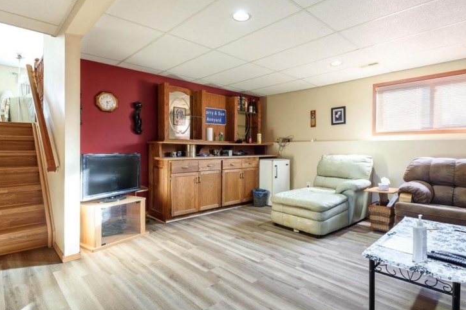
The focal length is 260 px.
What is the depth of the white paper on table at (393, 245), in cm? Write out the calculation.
Opposite edges: (377, 242), (412, 252)
Actual size ≈ 28.0 cm
Size in the image = √((412 − 377)² + (252 − 242)²) = 36 px
Depth = focal length × actual size / size in the image = 260 × 28.0 / 36 = 202.2 cm
